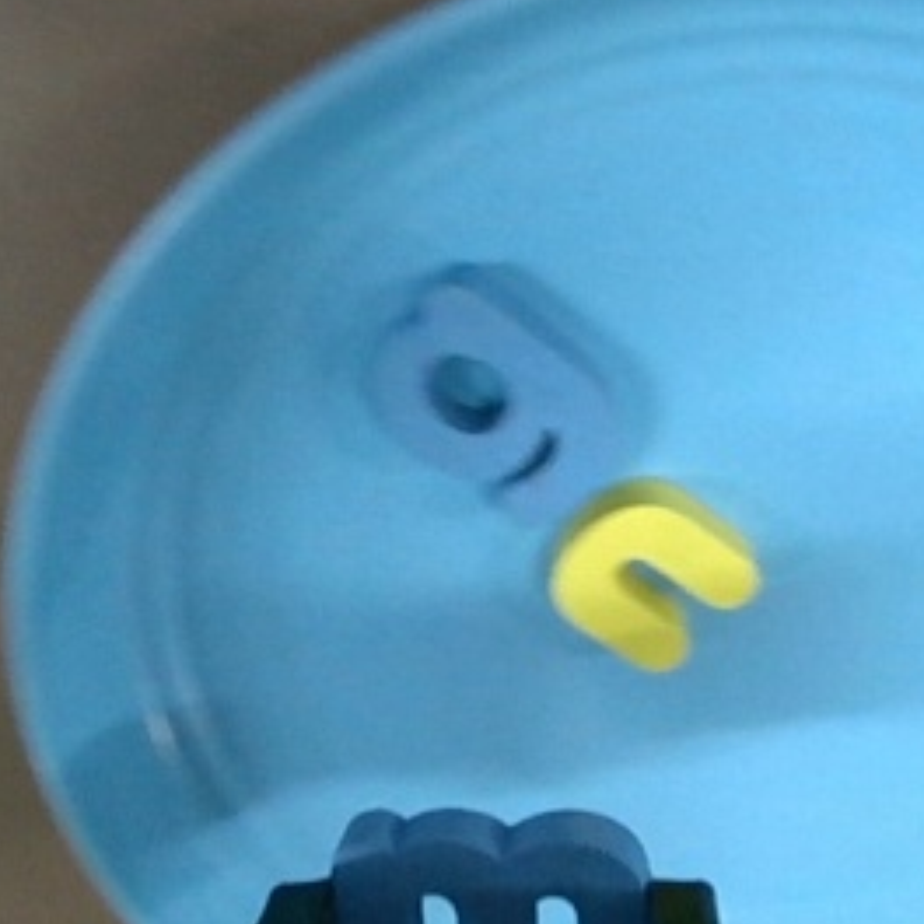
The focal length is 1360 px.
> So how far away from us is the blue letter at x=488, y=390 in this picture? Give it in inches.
7.0 inches
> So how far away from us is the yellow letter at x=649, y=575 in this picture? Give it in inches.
7.6 inches
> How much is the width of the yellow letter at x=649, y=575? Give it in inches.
1.0 inches
